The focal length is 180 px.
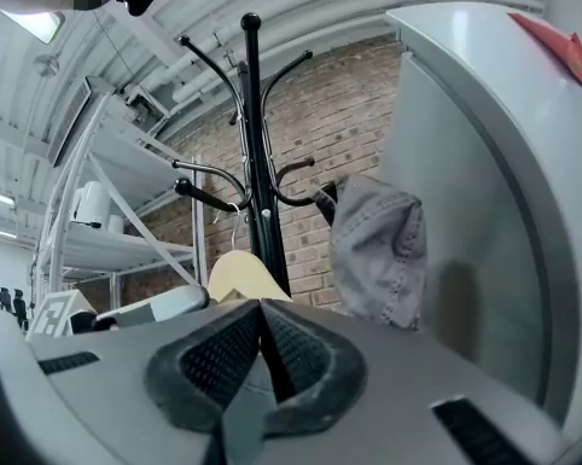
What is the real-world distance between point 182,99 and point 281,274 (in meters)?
1.369

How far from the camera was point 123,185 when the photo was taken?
2.545 feet

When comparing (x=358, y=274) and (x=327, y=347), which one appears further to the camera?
(x=358, y=274)

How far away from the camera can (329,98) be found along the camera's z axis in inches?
33.18

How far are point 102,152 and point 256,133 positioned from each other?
0.867 meters

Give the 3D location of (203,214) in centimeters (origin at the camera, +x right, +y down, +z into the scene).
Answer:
(-49.7, -9.9, 95.4)

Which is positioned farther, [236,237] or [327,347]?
[236,237]

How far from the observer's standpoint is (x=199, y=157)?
3.069 ft

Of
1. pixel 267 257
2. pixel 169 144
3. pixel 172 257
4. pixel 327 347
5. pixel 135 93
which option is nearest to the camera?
pixel 327 347

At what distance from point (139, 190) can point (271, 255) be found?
1124mm

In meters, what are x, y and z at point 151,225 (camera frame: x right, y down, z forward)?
(-1.008, -0.034, 1.089)

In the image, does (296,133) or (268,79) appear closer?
(296,133)

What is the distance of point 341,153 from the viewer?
78.1 cm

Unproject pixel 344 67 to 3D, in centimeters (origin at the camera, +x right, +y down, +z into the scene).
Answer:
(36.8, -97.9, 84.8)

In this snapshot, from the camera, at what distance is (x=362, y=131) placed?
767 millimetres

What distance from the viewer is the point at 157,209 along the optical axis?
1094 millimetres

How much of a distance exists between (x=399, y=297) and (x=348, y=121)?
88.5 centimetres

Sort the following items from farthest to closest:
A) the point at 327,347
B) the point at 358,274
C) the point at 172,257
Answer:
1. the point at 172,257
2. the point at 358,274
3. the point at 327,347

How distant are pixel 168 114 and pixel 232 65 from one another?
2.009ft

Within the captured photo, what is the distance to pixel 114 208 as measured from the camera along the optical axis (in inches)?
31.67

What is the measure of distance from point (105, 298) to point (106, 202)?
1.152m

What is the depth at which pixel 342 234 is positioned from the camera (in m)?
0.191

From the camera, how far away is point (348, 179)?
21.8cm
